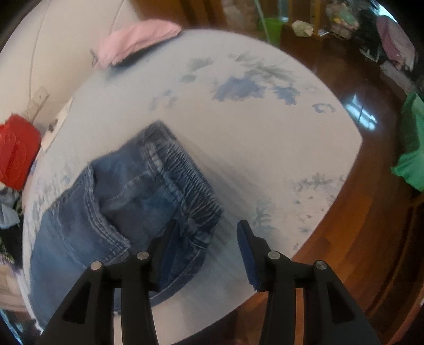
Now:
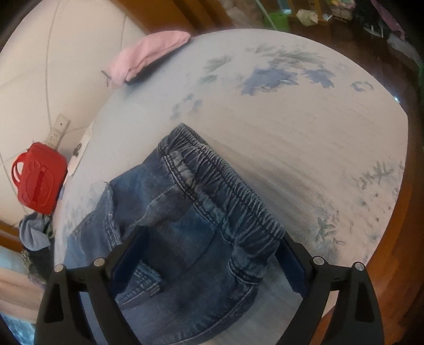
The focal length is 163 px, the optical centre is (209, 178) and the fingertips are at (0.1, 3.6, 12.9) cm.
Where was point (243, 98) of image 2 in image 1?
[213, 103]
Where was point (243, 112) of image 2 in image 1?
[211, 116]
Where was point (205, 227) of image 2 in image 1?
[169, 204]
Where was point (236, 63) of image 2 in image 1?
[216, 67]
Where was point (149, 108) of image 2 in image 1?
[130, 97]
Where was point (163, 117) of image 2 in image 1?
[140, 107]
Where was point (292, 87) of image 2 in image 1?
[258, 100]
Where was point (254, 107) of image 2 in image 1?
[220, 112]
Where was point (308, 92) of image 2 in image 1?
[270, 106]
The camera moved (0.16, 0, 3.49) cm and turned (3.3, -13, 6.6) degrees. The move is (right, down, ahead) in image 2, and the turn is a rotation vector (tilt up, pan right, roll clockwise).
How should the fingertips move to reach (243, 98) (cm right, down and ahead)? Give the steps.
In image 1: (213, 103)
Lens distortion: too large to triangulate
Depth ≈ 17.5 cm
Right of the camera ≈ 4.2 cm
Down from the camera ≈ -9.6 cm
Offset = (right, down, depth) − fingertips = (4.2, -9.6, 17.5) − (0.1, 3.6, 12.9) = (4.1, -13.2, 4.6) cm
Between the fingers? no
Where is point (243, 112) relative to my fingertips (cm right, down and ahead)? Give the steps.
In image 1: (211, 116)
Lens distortion: small
Without the rotation = (211, 116) rotated by (-3.3, 13, -6.6) degrees = (241, 123)
Disparity in y = 123 − 112 = 11 px
Pixels from centre = 123 − 178 = -55 px
Depth = (focal length × move down − pixels from centre × move ahead) / disparity = (163 × 0 − (-55) × 3.49) / 11 = (0 − (-191.95)) / 11 = 191.95 / 11 = 17.4 cm
Right of the camera ≈ 4.0 cm
Down from the camera ≈ -7.6 cm
Offset = (right, down, depth) − fingertips = (4.0, -7.6, 17.4) − (0.1, 3.6, 12.9) = (3.9, -11.2, 4.5) cm
Between the fingers? no
